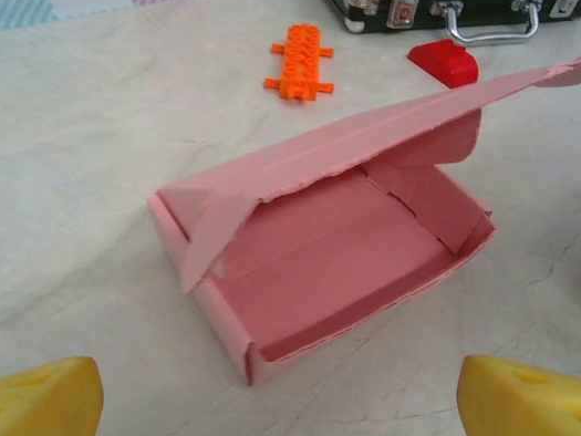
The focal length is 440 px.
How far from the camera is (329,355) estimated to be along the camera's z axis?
21.7cm

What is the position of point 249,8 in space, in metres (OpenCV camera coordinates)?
(-0.047, -0.238, 0.489)

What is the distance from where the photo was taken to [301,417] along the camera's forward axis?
7.71 inches

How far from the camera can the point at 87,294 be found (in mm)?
230

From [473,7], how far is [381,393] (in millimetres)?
422

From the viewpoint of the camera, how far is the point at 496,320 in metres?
0.237

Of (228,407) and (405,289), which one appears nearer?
(228,407)

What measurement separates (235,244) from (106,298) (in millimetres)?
77

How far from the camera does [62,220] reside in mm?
264

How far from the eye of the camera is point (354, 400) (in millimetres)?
203

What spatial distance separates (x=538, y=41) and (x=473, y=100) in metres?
0.393

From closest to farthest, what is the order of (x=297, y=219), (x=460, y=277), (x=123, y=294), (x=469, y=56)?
1. (x=123, y=294)
2. (x=460, y=277)
3. (x=297, y=219)
4. (x=469, y=56)

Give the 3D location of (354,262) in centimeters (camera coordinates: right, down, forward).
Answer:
(3.7, 2.6, 25.5)

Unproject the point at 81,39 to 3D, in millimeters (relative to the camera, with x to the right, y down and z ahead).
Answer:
(-208, -178, 421)

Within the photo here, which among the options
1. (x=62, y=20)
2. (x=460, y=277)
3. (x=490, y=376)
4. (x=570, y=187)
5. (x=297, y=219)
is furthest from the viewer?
(x=62, y=20)

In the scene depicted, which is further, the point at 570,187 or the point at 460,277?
the point at 570,187

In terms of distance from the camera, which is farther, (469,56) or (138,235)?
(469,56)

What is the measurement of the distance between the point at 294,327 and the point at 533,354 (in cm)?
12.3

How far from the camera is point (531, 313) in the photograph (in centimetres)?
24.1

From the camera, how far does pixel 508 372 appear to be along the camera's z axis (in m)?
0.081

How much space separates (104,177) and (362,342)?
19.9cm

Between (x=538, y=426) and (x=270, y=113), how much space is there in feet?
1.027

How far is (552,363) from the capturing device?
0.222m
